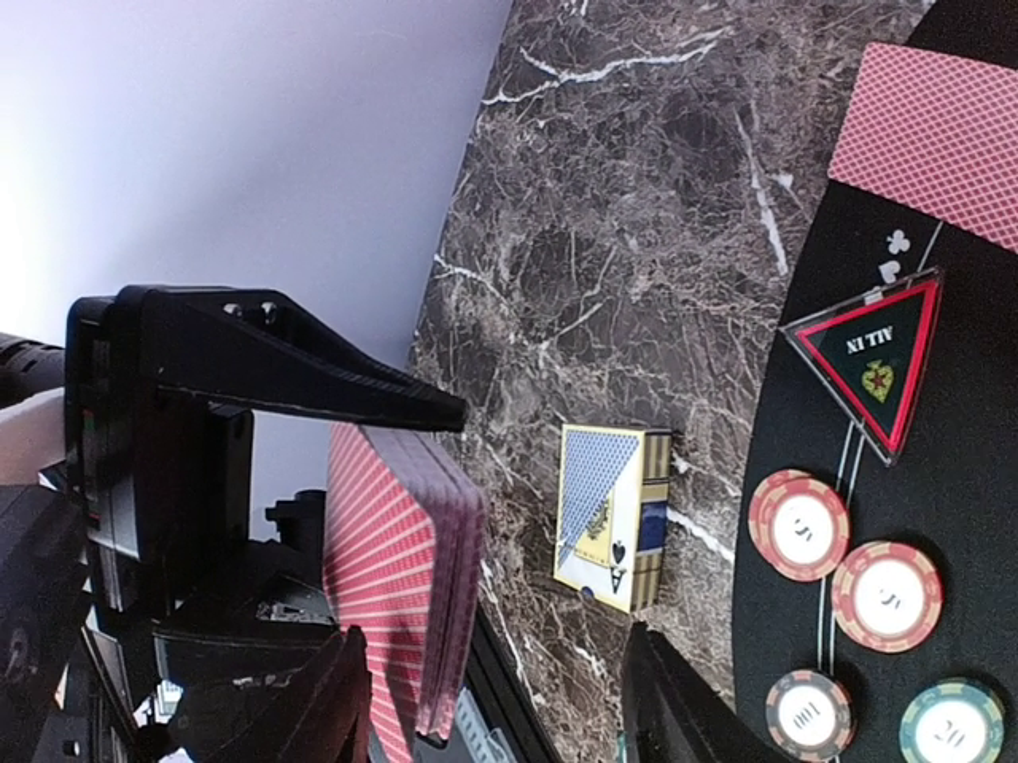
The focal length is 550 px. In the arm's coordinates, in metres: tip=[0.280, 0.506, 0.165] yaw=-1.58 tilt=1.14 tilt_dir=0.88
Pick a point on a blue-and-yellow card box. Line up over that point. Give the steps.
Blue-and-yellow card box: pixel (613, 469)
Where the gripper would land: (837, 555)
Error right in the image: about -0.114 m
Error up in the image: about 0.036 m
Image right, in the arm's axes = (cos(yaw), sin(yaw)) = (cos(-1.58), sin(-1.58)) = (-0.009, -1.000)
Image up, in the arm's axes = (-sin(yaw), cos(yaw)) = (1.000, -0.009)
Move = error right * image right + error up * image up = -0.114 * (-0.009, -1.000) + 0.036 * (1.000, -0.009) = (0.037, 0.114) m
Goal = tip + move = (0.280, 0.506) + (0.037, 0.114) = (0.317, 0.620) m
Distance to move = sqrt(0.037^2 + 0.114^2) = 0.120 m
Lined up to begin with (within 0.02 m)? 0.120 >= 0.02, so no
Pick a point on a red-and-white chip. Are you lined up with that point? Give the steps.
Red-and-white chip: pixel (797, 512)
Where the gripper would land: (837, 555)
Error right in the image: about -0.017 m
Error up in the image: about 0.016 m
Image right, in the arm's axes = (cos(yaw), sin(yaw)) = (cos(-1.58), sin(-1.58)) = (-0.009, -1.000)
Image up, in the arm's axes = (-sin(yaw), cos(yaw)) = (1.000, -0.009)
Move = error right * image right + error up * image up = -0.017 * (-0.009, -1.000) + 0.016 * (1.000, -0.009) = (0.016, 0.017) m
Goal = tip + move = (0.280, 0.506) + (0.016, 0.017) = (0.296, 0.523) m
Distance to move = sqrt(0.016^2 + 0.017^2) = 0.023 m
Lined up (within 0.02 m)? 0.023 >= 0.02, so no
